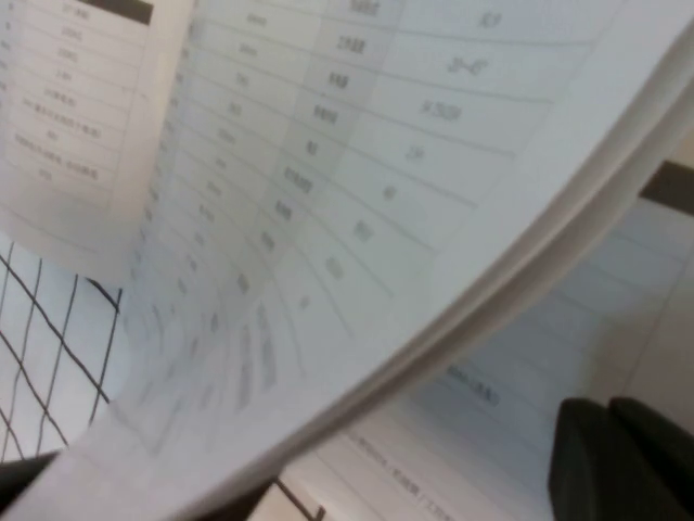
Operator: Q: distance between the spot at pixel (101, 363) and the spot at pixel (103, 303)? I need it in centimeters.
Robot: Best guess: 2.6 cm.
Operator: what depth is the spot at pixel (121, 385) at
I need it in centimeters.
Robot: I'd estimate 27.4 cm.
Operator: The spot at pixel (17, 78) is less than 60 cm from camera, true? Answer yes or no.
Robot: yes
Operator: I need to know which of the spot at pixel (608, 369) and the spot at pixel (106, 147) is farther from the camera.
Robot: Probably the spot at pixel (106, 147).
